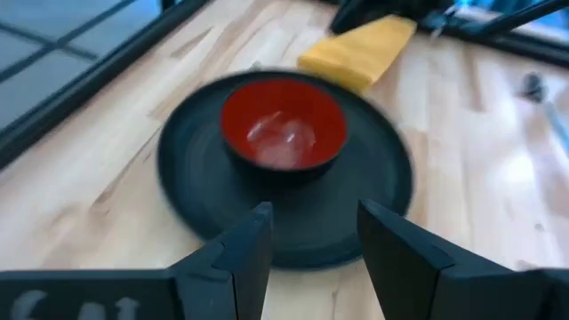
fingertips to the yellow napkin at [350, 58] along approach axis	369mm
the yellow napkin left/right of gripper	Right
Tool tip up/down in camera frame to the yellow napkin	Up
